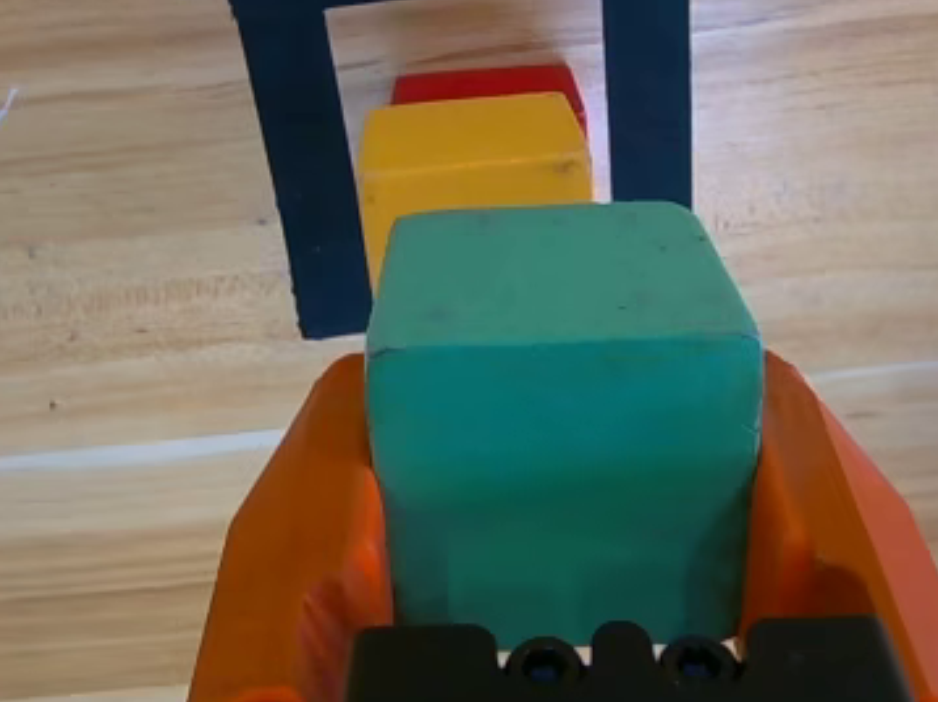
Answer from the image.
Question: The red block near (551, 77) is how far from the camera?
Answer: 23.6 centimeters

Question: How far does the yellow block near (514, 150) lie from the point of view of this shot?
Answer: 17.1 centimeters

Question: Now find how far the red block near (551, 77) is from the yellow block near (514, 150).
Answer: 7.1 centimeters

